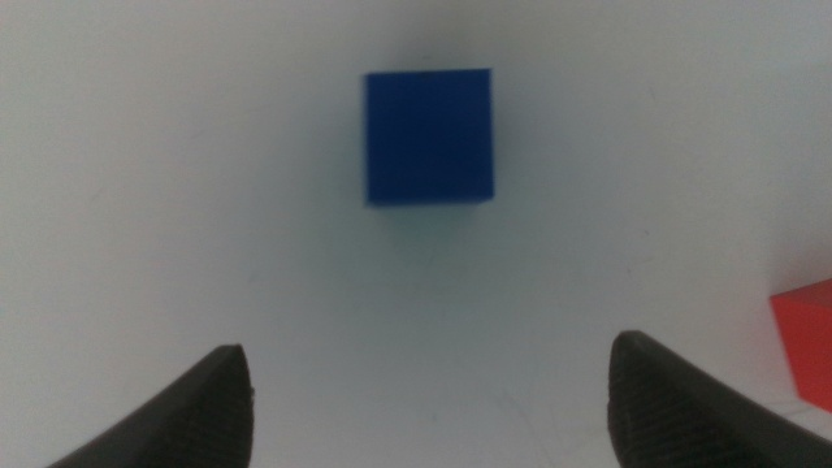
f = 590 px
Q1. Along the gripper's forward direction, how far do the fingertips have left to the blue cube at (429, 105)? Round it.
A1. ~0.14 meters

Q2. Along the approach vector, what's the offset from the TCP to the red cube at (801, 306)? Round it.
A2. ~0.13 meters

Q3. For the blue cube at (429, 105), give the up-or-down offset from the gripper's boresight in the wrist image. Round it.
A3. up: 0.04 meters

